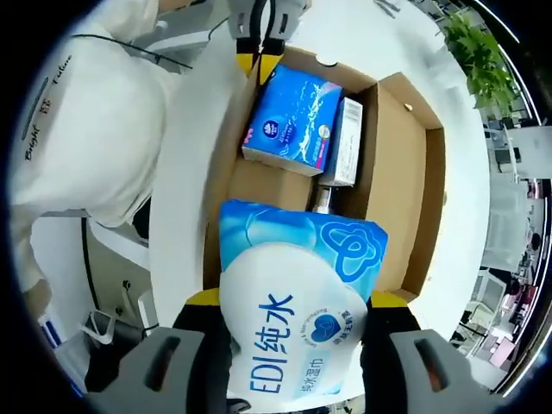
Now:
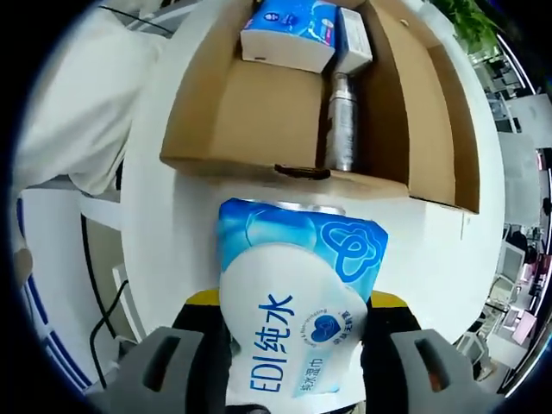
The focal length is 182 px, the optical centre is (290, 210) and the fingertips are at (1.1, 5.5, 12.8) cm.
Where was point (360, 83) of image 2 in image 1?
[341, 196]
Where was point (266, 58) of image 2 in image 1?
[264, 162]
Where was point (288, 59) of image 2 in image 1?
[283, 166]
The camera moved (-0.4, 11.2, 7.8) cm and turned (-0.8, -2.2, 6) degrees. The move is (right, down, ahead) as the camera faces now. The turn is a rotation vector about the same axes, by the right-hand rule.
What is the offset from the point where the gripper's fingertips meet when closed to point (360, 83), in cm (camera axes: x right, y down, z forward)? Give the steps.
Same point in image 1: (341, 196)
Lens distortion: too large to triangulate
Estimated depth ≈ 15.3 cm
Right of the camera ≈ 7.7 cm
Down from the camera ≈ -14.0 cm
Offset = (right, down, depth) − fingertips = (7.7, -14.0, 15.3) − (1.1, 5.5, 12.8) = (6.6, -19.5, 2.5) cm
Is that point where the fingertips would close? no
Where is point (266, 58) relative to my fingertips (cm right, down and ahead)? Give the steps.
Same point in image 1: (264, 162)
Lens distortion: too large to triangulate
Estimated depth ≈ 15.3 cm
Right of the camera ≈ -2.9 cm
Down from the camera ≈ -17.5 cm
Offset = (right, down, depth) − fingertips = (-2.9, -17.5, 15.3) − (1.1, 5.5, 12.8) = (-4.0, -23.0, 2.5) cm
Is that point where the fingertips would close? no
